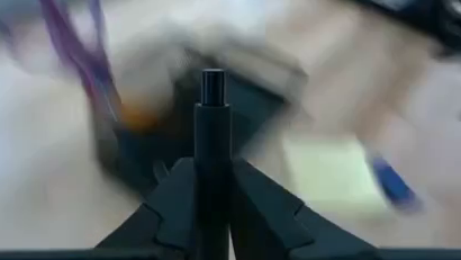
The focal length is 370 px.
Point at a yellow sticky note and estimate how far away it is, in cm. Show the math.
Location: (334, 182)
Opposite edges: (289, 176), (373, 176)
Apparent size = 373 - 289 = 84 px
Physical size ≈ 7.9 cm
Distance from the camera = focal length * physical size / apparent size = 370 * 7.9 / 84 = 34.8 cm
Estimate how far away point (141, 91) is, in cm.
40.4
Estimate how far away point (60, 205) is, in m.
0.30
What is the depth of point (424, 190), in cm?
34.0
